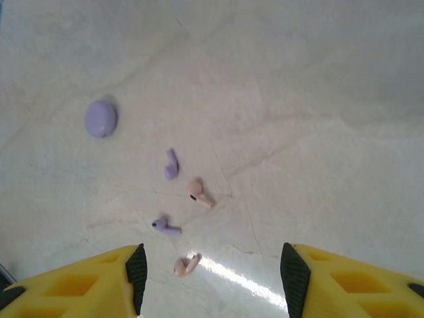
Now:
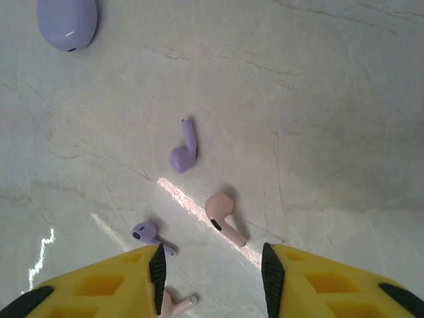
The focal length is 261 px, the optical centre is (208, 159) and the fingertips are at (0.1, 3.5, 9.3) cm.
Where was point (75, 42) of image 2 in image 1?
[105, 132]
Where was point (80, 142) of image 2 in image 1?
[115, 187]
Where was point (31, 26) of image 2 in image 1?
[79, 132]
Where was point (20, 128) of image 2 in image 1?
[77, 195]
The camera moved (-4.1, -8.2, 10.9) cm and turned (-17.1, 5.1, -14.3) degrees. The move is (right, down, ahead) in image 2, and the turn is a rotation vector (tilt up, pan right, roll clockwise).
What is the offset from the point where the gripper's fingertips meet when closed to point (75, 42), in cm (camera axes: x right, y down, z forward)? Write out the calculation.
Same point in image 1: (105, 132)
Lens distortion: small
Without the rotation = (105, 132) rotated by (17.1, -5.1, 14.3) degrees = (87, 13)
Disparity in y = 13 - 42 = -29 px
Pixels from centre = 13 - 159 = -146 px
Depth = (focal length * move down - pixels from centre * move ahead) / disparity = (261 * (-8.2) - (-146) * 10.9) / (-29) = (-2140.2 - (-1591.4)) / (-29) = -548.8 / (-29) = 18.9 cm
Right of the camera = (x - centre x) * depth / focal length = (75 - 208) * 18.9 / 261 = -9.6 cm
Down from the camera = (y - centre y) * depth / focal length = (42 - 159) * 18.9 / 261 = -8.5 cm
From the fingertips = (right, down, depth) - fingertips = (-9.6, -8.5, 18.9) - (0.1, 3.5, 9.3) = (-9.7, -12.0, 9.6) cm
Between the fingers? no
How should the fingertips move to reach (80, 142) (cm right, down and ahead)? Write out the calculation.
Same point in image 1: (115, 187)
Lens distortion: small
Without the rotation = (115, 187) rotated by (17.1, -5.1, 14.3) degrees = (91, 80)
Disparity in y = 80 - 142 = -62 px
Pixels from centre = 80 - 159 = -79 px
Depth = (focal length * move down - pixels from centre * move ahead) / disparity = (261 * (-8.2) - (-79) * 10.9) / (-62) = (-2140.2 - (-861.1)) / (-62) = -1279.1 / (-62) = 20.6 cm
Right of the camera = (x - centre x) * depth / focal length = (80 - 208) * 20.6 / 261 = -10.1 cm
Down from the camera = (y - centre y) * depth / focal length = (142 - 159) * 20.6 / 261 = -1.3 cm
From the fingertips = (right, down, depth) - fingertips = (-10.1, -1.3, 20.6) - (0.1, 3.5, 9.3) = (-10.2, -4.8, 11.3) cm
Between the fingers? no
